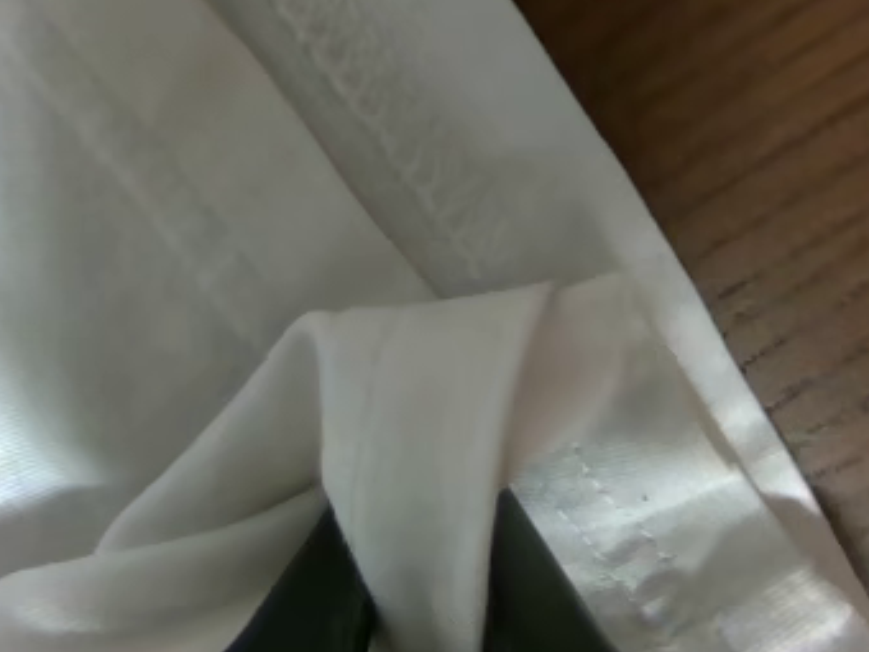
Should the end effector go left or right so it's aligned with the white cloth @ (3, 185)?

Looks like left.

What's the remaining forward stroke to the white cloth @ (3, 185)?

The white cloth @ (3, 185) is 0.7 cm ahead.

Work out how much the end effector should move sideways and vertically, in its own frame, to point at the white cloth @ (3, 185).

It's 4.3 cm to the left and 4.2 cm up in the gripper's frame.

